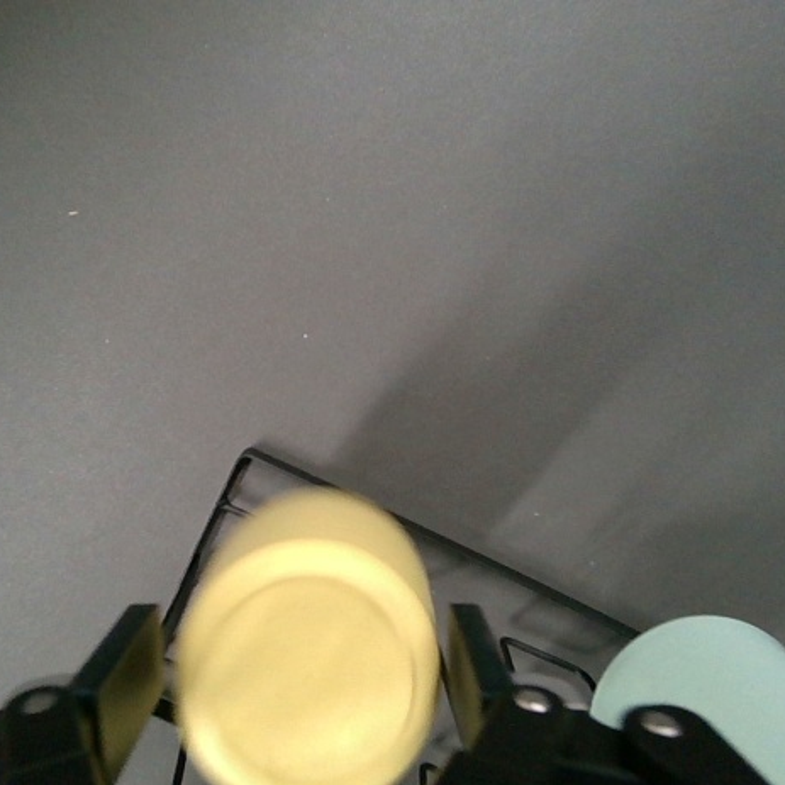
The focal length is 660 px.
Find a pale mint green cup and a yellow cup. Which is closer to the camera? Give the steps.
Pale mint green cup: pixel (736, 702), depth ≈ 18.5 cm
Yellow cup: pixel (307, 670), depth ≈ 14.6 cm
Depths: 14.6 < 18.5
Answer: yellow cup
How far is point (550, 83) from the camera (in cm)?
27.4
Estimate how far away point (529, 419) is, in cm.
29.4
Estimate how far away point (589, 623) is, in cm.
30.8
